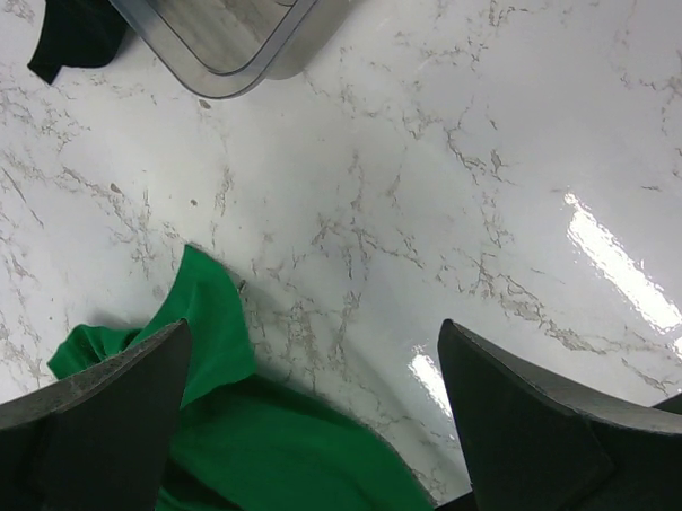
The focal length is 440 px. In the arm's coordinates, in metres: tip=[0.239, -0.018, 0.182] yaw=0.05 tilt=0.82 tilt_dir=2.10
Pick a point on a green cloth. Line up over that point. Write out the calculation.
Green cloth: pixel (269, 463)
Going straight down, the gripper lands at: (426, 266)
Error right in the image ~ -0.108 m
Error up in the image ~ -0.157 m
Image right, in the arm's axes = (cos(yaw), sin(yaw)) = (cos(0.05), sin(0.05)) = (0.999, 0.050)
Image up, in the arm's axes = (-sin(yaw), cos(yaw)) = (-0.050, 0.999)
Move = error right * image right + error up * image up = -0.108 * (0.999, 0.050) + (-0.157) * (-0.050, 0.999) = (-0.100, -0.162) m
Target = tip + move = (0.239, -0.018) + (-0.100, -0.162) = (0.139, -0.180) m
Length of the move = sqrt((-0.100)**2 + (-0.162)**2) = 0.190 m
Lined up to begin with (within 0.02 m)? 0.190 >= 0.02, so no
